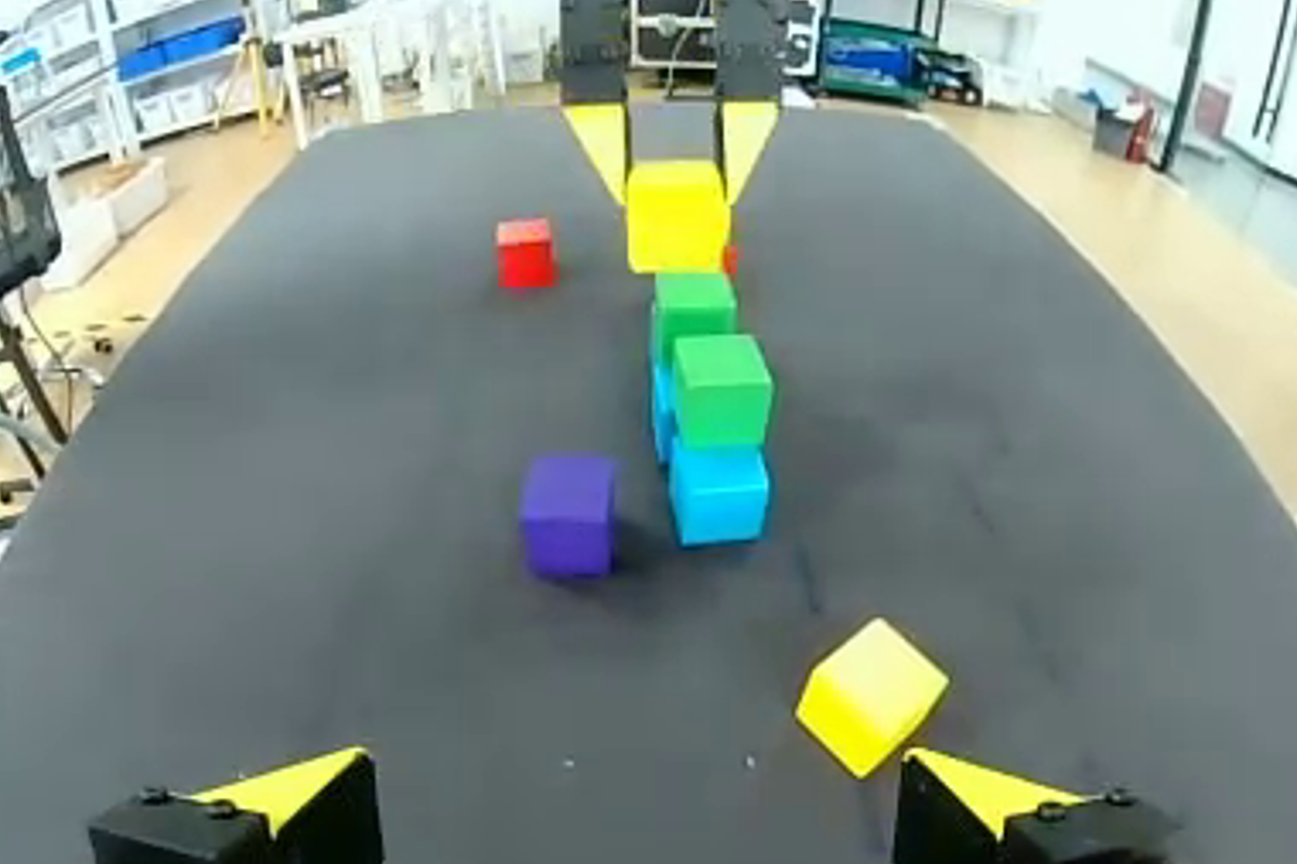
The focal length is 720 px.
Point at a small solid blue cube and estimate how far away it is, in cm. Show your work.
Pixel: (721, 483)
Edge pixels: (670, 493), (769, 493)
Size in the image = 769 - 670 = 99 px
Real size: about 3.5 cm
Distance = focal length * real size / size in the image = 720 * 3.5 / 99 = 25.5 cm
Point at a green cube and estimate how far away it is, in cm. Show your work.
Pixel: (721, 377)
Edge pixels: (723, 336), (723, 445)
Size in the image = 445 - 336 = 109 px
Real size: about 4.0 cm
Distance = focal length * real size / size in the image = 720 * 4.0 / 109 = 26.4 cm
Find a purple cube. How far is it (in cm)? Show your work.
Pixel: (568, 500)
Edge pixels: (568, 455), (568, 575)
Size in the image = 575 - 455 = 120 px
Real size: about 4.2 cm
Distance = focal length * real size / size in the image = 720 * 4.2 / 120 = 25.2 cm
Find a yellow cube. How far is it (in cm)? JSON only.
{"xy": [865, 701], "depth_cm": 19.0}
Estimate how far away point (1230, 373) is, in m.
1.773
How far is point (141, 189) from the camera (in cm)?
229.8
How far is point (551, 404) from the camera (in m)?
0.324
